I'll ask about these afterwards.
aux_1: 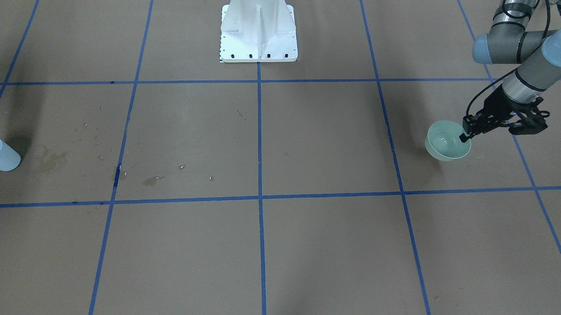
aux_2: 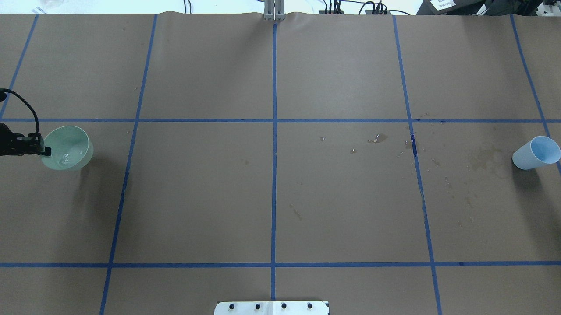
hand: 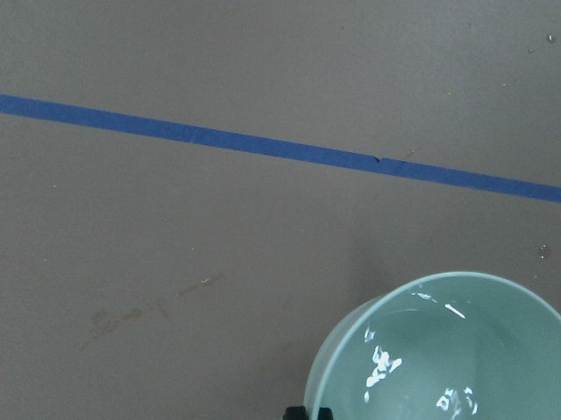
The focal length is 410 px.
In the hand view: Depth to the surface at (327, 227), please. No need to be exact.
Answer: 23 cm
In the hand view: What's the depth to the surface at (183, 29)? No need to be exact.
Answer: 23 cm
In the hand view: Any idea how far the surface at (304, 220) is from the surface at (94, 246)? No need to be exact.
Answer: 11 cm
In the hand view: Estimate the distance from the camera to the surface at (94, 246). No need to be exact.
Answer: 21 cm
